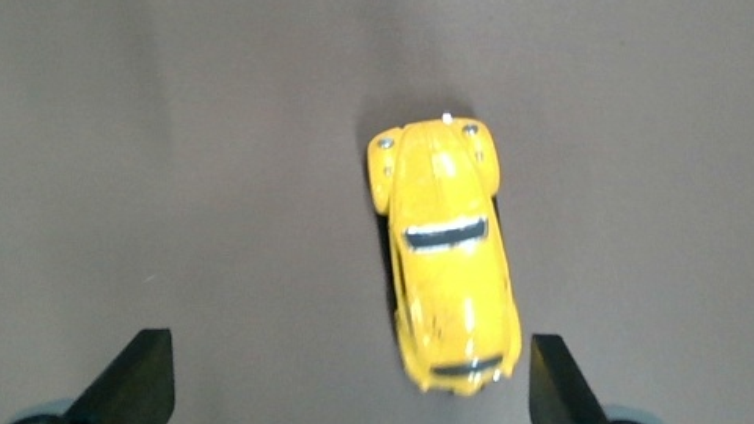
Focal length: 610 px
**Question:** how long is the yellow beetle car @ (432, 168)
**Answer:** 100mm, roughly.

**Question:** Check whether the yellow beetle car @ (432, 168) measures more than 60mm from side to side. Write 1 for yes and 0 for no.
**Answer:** 0

